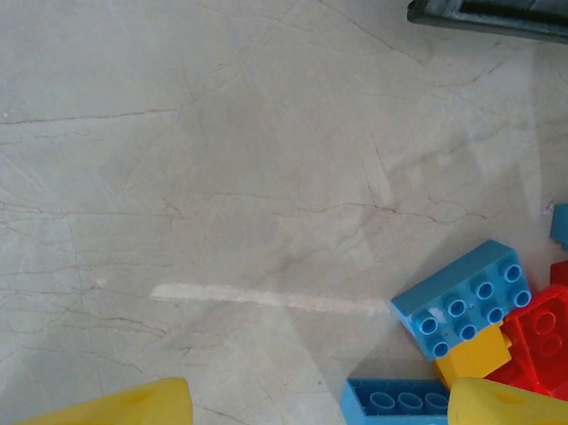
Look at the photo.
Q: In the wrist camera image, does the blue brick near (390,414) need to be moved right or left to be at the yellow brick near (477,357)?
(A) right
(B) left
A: A
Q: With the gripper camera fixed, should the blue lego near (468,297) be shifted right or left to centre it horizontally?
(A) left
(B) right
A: A
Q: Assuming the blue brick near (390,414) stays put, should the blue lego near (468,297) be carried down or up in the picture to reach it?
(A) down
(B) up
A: A
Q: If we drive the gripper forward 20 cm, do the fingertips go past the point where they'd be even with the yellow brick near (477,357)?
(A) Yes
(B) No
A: A
